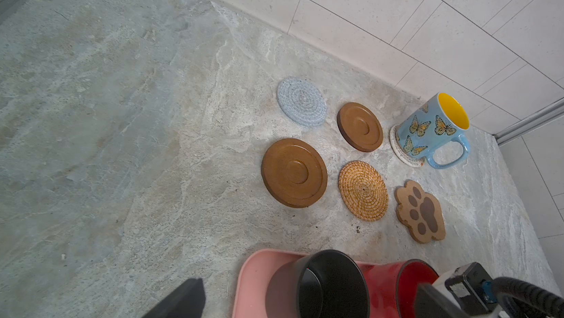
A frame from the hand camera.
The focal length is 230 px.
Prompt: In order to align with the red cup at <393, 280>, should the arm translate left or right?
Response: right

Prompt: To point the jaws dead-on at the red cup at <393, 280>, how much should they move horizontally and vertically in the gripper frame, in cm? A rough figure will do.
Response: right by 9 cm, then down by 14 cm

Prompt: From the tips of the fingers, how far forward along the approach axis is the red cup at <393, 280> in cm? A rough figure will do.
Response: about 11 cm

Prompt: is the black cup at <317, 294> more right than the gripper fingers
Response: yes

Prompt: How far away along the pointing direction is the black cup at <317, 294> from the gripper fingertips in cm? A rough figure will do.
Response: about 13 cm

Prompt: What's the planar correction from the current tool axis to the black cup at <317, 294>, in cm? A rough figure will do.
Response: right by 1 cm, then down by 20 cm

